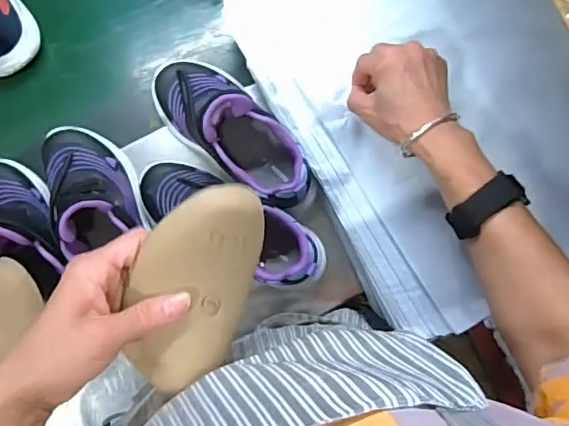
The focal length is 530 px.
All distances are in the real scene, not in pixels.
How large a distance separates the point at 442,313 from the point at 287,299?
0.702 ft

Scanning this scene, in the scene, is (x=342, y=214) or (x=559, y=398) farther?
(x=342, y=214)

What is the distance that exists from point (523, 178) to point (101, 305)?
41.9cm

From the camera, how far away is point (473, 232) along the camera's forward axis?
41.2 centimetres

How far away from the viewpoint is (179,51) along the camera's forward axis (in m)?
0.623

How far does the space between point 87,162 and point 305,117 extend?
22.6cm

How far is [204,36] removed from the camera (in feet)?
2.047

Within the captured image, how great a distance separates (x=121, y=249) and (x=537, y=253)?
295mm

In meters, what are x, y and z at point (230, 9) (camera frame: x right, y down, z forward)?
(-0.056, -0.210, 0.543)

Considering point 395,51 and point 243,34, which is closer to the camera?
point 395,51

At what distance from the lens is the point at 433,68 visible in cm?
45.1

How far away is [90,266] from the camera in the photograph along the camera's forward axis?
328mm

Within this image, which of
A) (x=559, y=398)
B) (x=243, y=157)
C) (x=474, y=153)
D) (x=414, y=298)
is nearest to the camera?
(x=559, y=398)

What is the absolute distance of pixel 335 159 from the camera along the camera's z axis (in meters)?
0.529

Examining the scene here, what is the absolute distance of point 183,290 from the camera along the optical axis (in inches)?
13.64

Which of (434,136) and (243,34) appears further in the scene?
(243,34)

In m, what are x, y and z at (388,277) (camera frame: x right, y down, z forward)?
(0.104, 0.064, 0.526)

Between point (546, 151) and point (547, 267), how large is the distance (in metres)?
0.192

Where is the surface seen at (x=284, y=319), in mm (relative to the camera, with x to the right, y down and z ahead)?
(0, 106, 524)

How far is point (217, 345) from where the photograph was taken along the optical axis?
1.185ft

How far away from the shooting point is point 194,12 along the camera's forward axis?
62.6 centimetres

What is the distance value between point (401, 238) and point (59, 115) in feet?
1.354

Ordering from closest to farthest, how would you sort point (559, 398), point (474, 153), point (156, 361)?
point (559, 398)
point (156, 361)
point (474, 153)
